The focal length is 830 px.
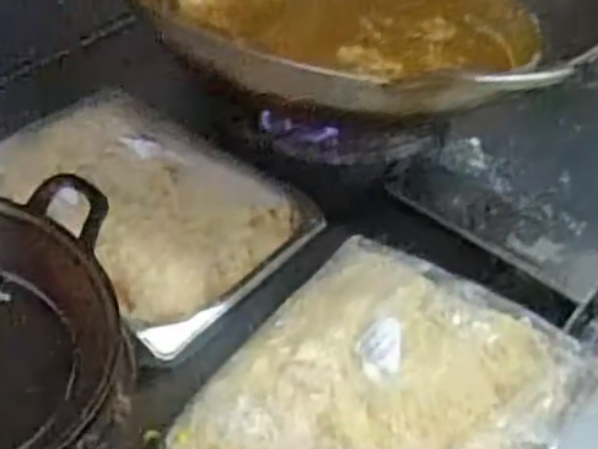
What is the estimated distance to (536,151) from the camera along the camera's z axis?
1.18 meters

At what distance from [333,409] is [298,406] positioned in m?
0.03

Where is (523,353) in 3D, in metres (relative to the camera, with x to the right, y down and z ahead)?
(0.215, 0.128, 0.852)

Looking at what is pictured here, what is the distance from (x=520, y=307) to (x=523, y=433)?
0.17m

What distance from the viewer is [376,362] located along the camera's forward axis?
30.54 inches

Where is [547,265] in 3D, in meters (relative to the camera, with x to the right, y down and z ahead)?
(0.255, 0.045, 0.920)

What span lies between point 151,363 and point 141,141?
0.864ft

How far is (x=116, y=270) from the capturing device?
0.76 m

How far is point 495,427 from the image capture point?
0.77 metres

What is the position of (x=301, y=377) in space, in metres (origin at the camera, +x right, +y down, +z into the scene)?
(0.000, 0.137, 0.748)

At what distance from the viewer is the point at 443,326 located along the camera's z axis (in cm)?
85.9

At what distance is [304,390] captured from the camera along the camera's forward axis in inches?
29.01

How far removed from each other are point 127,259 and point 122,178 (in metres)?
0.11

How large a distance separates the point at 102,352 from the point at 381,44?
0.44 meters

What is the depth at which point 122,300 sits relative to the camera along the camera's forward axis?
74.1 centimetres

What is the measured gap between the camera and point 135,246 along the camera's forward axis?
31.09 inches

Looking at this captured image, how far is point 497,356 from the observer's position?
2.776 feet
